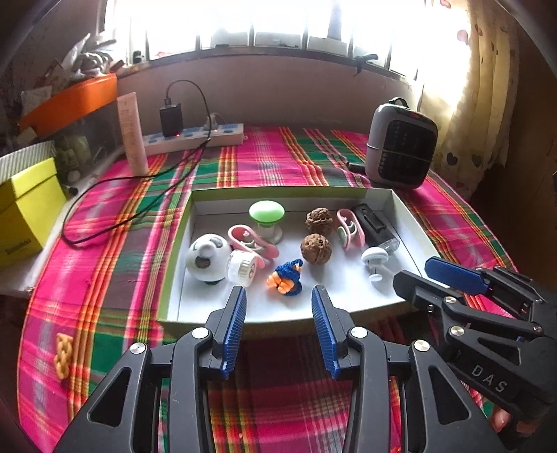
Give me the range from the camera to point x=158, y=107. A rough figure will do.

From the lens, point x=158, y=107 is about 42 cm away.

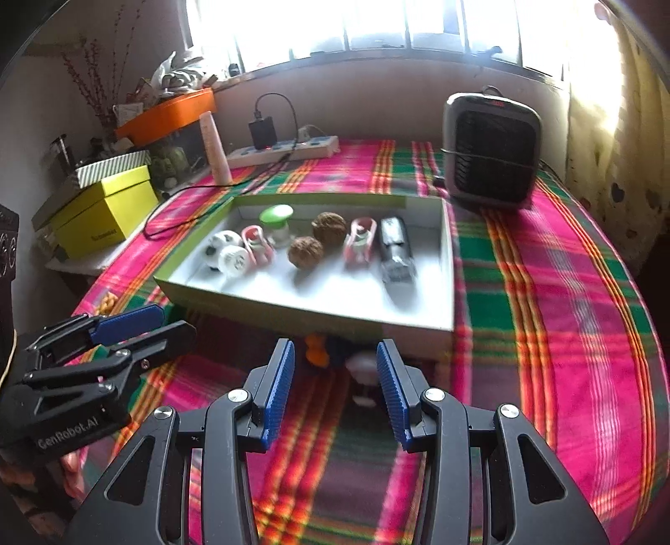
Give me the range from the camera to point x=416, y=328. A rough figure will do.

From the lens, point x=416, y=328 is about 13 cm away.

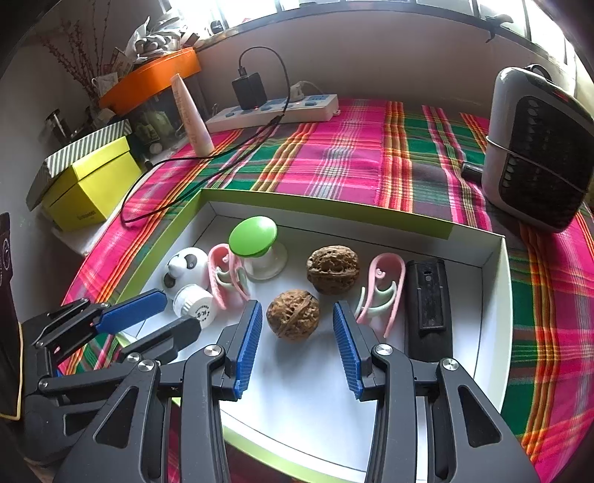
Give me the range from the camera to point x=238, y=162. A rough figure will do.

From the lens, point x=238, y=162 is about 28 cm away.

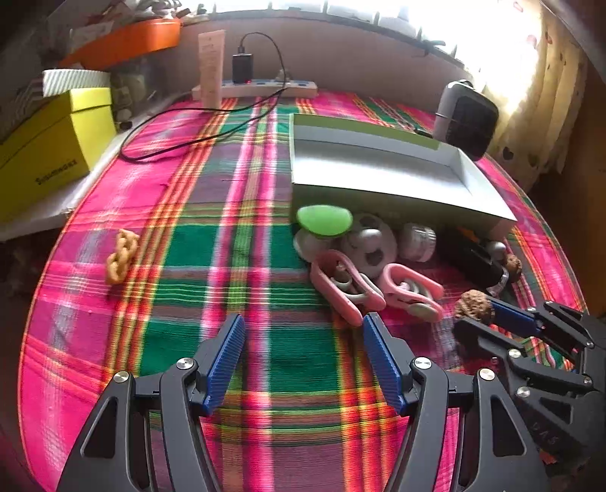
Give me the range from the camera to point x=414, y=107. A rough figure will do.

From the lens, point x=414, y=107 is about 54 cm away.

